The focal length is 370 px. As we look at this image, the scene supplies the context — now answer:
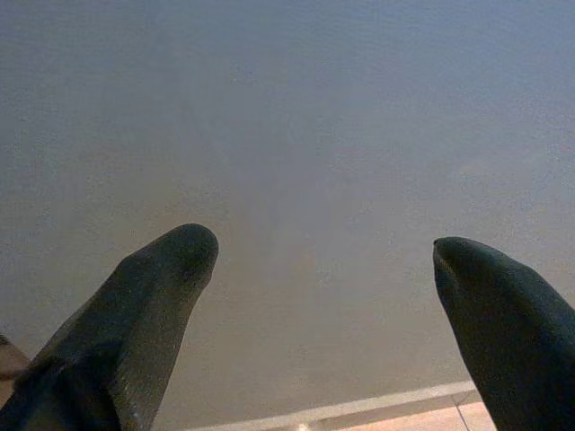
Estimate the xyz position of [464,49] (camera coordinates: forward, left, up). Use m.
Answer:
(0.233, -0.111, 0.108)

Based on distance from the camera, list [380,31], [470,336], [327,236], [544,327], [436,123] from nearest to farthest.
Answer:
1. [544,327]
2. [470,336]
3. [380,31]
4. [436,123]
5. [327,236]

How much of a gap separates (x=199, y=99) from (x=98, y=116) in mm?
62

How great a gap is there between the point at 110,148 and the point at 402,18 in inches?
7.80

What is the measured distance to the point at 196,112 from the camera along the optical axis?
9.05 inches

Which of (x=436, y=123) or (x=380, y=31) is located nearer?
(x=380, y=31)

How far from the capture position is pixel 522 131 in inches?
11.58

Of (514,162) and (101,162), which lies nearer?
(101,162)

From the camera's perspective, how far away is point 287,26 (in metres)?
0.203

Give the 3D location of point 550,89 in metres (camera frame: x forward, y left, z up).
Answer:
(0.269, -0.191, 0.096)

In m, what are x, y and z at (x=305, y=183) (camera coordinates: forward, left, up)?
(0.290, -0.011, 0.027)

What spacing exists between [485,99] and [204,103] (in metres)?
0.199

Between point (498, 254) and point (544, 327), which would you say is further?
point (498, 254)

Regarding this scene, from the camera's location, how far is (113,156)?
242 mm

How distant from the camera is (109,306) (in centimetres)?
6.4

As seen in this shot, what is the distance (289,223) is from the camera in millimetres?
318

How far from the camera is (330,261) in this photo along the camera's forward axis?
1.208 feet

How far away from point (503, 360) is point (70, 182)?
10.58 inches

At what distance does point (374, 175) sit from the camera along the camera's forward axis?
0.298 m

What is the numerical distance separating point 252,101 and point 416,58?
0.108 meters

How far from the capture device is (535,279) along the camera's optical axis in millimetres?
74

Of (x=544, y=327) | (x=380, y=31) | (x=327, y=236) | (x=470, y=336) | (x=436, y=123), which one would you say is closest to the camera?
(x=544, y=327)

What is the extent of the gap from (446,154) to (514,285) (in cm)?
24.8
